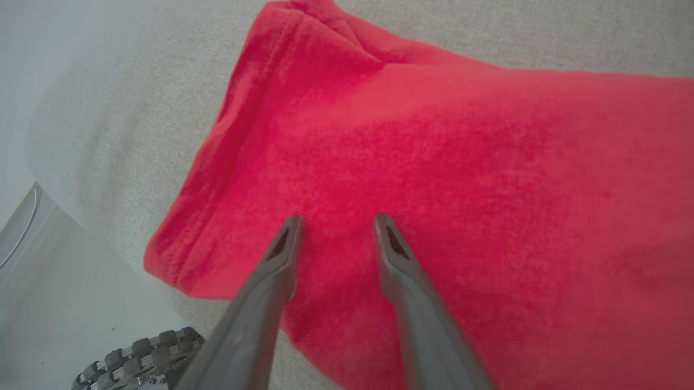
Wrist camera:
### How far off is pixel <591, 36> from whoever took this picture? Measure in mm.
119 mm

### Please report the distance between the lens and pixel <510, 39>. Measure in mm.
132 mm

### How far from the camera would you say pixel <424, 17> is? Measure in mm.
154 mm

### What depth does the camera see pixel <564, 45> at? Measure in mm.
122 mm

